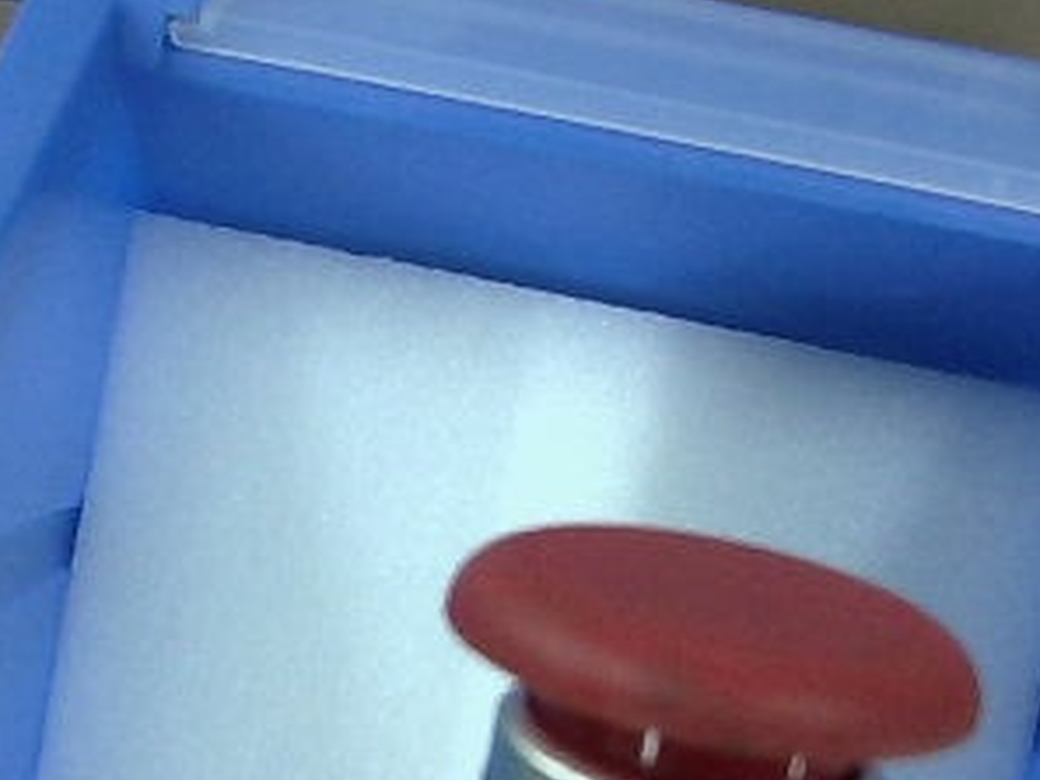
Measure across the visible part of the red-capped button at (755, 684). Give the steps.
Physical span ~ 4.3 cm
Opposite edges: (445, 607), (968, 737)
Span in the image = sqrt((968 - 445)**2 + (737 - 607)**2) = 539 px
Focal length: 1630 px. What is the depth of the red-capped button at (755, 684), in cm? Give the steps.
Distance from the camera = focal length * physical span / span in the image = 1630 * 4.3 / 539 = 13.0 cm
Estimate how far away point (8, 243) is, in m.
0.21
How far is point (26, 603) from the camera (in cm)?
26.2
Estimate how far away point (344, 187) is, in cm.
26.6
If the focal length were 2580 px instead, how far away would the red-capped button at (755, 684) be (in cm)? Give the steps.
Distance from the camera = focal length * physical span / span in the image = 2580 * 4.3 / 539 = 20.6 cm
